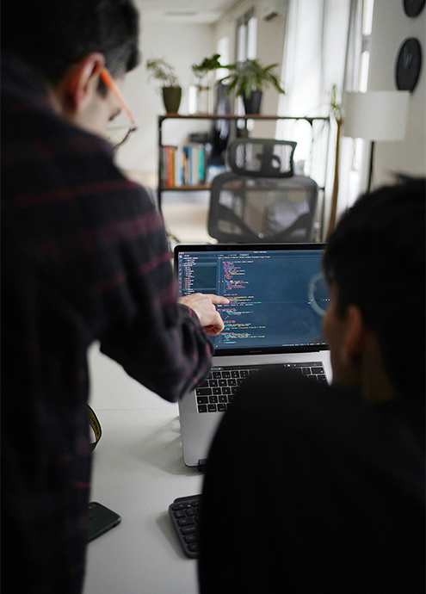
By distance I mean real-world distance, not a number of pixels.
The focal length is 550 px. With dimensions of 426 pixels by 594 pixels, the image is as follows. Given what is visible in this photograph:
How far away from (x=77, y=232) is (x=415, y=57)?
3.25 metres

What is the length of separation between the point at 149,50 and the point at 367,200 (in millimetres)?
10227

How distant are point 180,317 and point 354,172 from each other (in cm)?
377

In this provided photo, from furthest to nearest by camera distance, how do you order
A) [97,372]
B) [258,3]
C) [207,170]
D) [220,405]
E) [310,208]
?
[258,3] → [207,170] → [310,208] → [97,372] → [220,405]

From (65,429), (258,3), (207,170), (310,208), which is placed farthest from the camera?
(258,3)

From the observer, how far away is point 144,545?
0.85 metres

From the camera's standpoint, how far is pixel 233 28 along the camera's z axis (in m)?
8.08

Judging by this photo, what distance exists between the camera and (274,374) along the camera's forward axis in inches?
21.6

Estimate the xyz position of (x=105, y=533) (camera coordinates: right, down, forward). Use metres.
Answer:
(-0.17, 0.37, 0.87)

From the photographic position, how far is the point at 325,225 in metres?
4.52

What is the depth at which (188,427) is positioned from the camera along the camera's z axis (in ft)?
3.54

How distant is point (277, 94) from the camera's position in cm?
610

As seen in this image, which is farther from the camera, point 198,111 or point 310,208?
point 198,111

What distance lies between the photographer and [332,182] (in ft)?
14.2

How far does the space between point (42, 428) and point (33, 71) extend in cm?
37

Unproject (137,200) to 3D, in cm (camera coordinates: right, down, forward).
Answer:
(-8, -10, 58)

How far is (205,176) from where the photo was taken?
4996mm

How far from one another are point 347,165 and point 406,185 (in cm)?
377

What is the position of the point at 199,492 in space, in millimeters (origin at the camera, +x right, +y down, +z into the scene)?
(-24, 342, 967)

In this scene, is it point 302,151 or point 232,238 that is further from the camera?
point 302,151

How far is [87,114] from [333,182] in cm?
370

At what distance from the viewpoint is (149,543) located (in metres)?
0.85

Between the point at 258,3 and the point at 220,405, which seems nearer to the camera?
the point at 220,405
